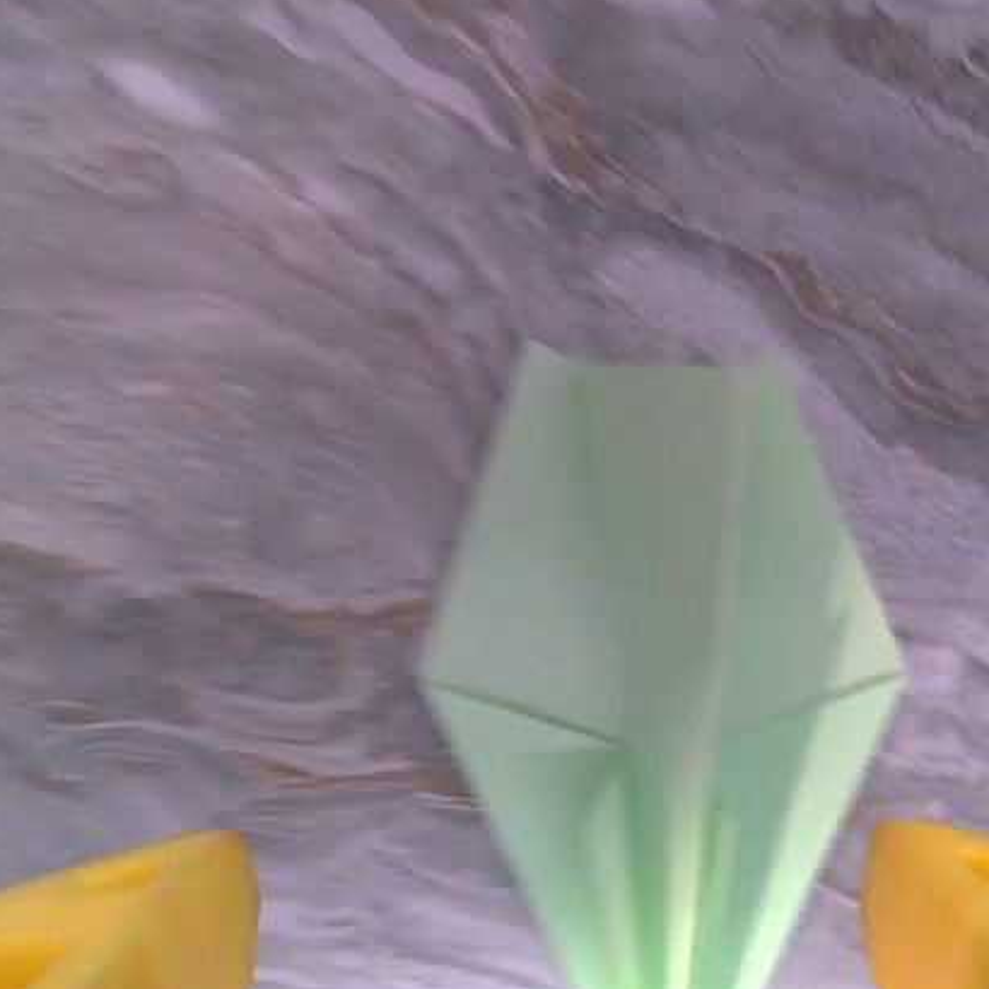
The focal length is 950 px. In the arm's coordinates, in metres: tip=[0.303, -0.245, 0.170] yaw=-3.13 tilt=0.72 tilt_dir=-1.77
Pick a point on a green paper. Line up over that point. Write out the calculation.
Green paper: pixel (664, 671)
Where the gripper would land: (441, 812)
Offset right in the image ≈ 0.059 m
Offset up in the image ≈ 0.036 m
Image right, in the arm's axes = (cos(yaw), sin(yaw)) = (cos(-3.13), sin(-3.13)) = (-1.000, -0.012)
Image up, in the arm's axes = (-sin(yaw), cos(yaw)) = (0.012, -1.000)
Move = offset right · image right + offset up · image up = 0.059 · (-1.000, -0.012) + 0.036 · (0.012, -1.000) = (-0.059, -0.037) m
Goal = tip + move = (0.303, -0.245) + (-0.059, -0.037) = (0.244, -0.282) m
Distance to move = √((-0.059)² + (-0.037)²) = 0.070 m
Lined up to begin with (within 0.02 m)? 0.070 ≥ 0.02, so no
